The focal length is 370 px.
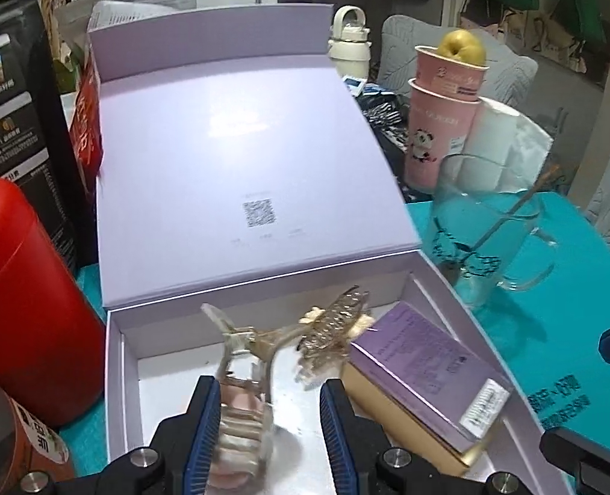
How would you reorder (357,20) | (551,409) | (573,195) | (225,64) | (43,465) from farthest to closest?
(573,195), (357,20), (225,64), (551,409), (43,465)

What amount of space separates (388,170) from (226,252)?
5.60 inches

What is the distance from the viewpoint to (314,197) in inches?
10.21

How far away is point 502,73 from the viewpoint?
510 mm

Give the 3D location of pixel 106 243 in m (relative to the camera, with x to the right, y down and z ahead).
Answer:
(-0.130, -0.006, 0.219)

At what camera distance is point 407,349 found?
0.193 metres

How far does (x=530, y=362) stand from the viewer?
25.4 centimetres

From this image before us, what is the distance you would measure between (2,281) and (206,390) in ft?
0.407

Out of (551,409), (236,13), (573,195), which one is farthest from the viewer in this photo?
(573,195)

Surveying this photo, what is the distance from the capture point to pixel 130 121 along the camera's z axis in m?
0.263

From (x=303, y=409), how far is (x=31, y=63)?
1.029ft

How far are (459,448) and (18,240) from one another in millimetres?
247

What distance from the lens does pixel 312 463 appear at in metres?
0.191

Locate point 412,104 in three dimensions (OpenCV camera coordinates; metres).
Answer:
(0.126, -0.167, 0.394)

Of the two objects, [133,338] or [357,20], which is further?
[357,20]

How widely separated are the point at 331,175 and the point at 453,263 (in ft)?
0.366

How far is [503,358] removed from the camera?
25.7 centimetres

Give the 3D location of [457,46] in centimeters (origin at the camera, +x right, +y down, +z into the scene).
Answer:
(16.4, -21.5, 32.6)

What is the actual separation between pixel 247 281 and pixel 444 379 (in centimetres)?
13.0

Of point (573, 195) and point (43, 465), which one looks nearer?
point (43, 465)

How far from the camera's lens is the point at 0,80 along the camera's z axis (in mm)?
175

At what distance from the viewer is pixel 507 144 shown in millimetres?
397

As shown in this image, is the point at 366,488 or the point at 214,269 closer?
the point at 366,488
